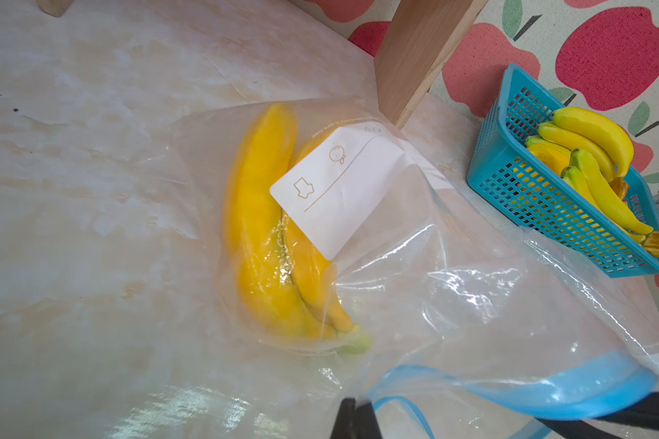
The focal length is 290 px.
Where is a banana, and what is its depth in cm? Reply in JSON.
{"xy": [575, 119], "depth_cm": 48.3}
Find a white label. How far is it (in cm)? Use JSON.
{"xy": [331, 189], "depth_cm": 16.0}
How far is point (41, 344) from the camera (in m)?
0.178
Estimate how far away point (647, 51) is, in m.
0.492
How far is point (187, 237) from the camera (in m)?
0.244
